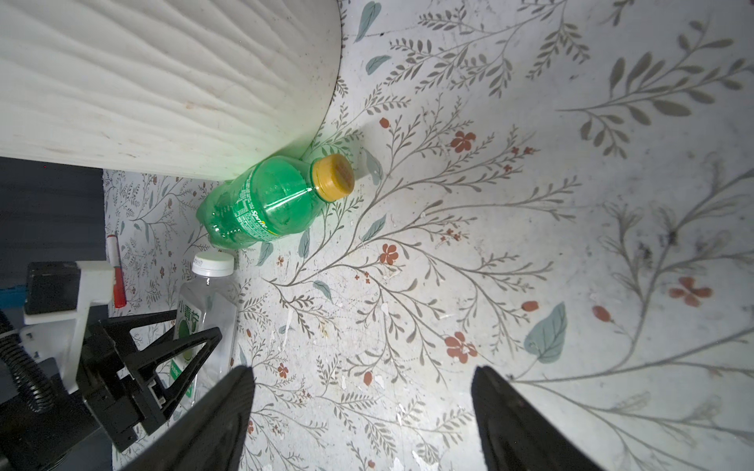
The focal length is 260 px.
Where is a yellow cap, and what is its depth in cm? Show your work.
Location: (331, 169)
Endpoints: (324, 157), (341, 197)
Size in pixels = sqrt((341 - 324)**2 + (197 - 157)**2) = 43 px
Physical size ~ 2.9 cm
Depth = focal length * physical size / size in pixels = 260 * 2.9 / 43 = 17.5 cm
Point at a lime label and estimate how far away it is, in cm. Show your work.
Location: (247, 213)
Endpoints: (240, 191), (263, 241)
Size in pixels = sqrt((263 - 240)**2 + (241 - 191)**2) = 55 px
Physical size ~ 4.2 cm
Depth = focal length * physical size / size in pixels = 260 * 4.2 / 55 = 19.9 cm
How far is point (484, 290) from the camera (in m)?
0.17
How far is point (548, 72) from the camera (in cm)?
15.0
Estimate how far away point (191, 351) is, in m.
0.29
